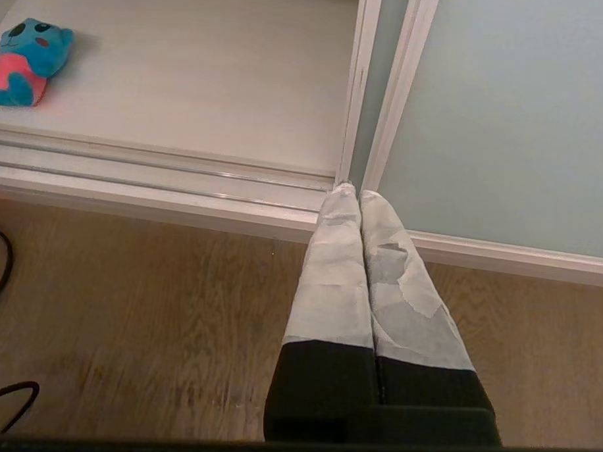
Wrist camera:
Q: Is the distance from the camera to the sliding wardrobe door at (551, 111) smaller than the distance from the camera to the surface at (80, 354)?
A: Yes
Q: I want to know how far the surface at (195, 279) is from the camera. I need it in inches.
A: 29.6 inches
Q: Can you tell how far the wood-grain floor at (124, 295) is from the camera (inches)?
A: 29.0 inches
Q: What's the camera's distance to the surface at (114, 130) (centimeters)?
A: 77.7 centimeters
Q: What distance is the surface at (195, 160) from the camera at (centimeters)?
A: 76.1 centimeters
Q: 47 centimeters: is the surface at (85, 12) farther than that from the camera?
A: Yes
